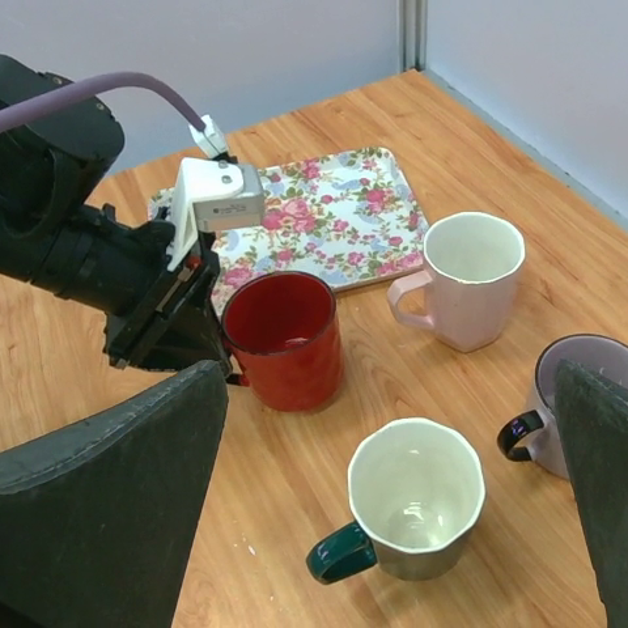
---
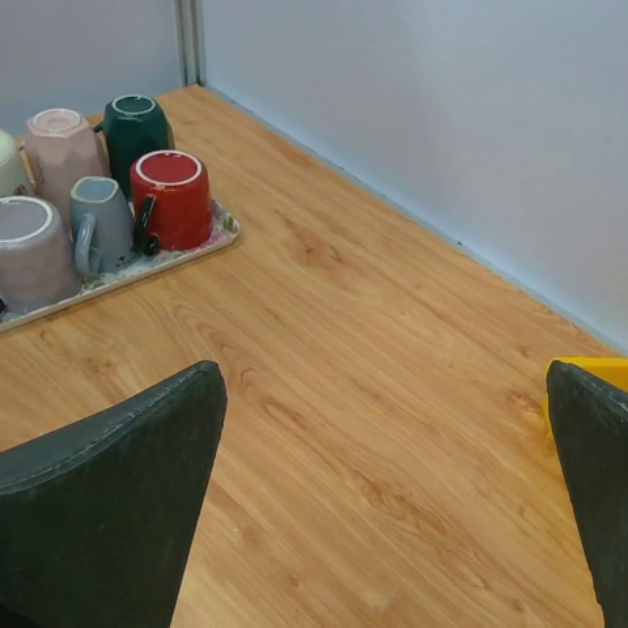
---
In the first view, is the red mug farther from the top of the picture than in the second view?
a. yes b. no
a.
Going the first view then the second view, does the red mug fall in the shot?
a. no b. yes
a.
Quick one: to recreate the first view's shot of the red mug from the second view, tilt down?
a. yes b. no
b.
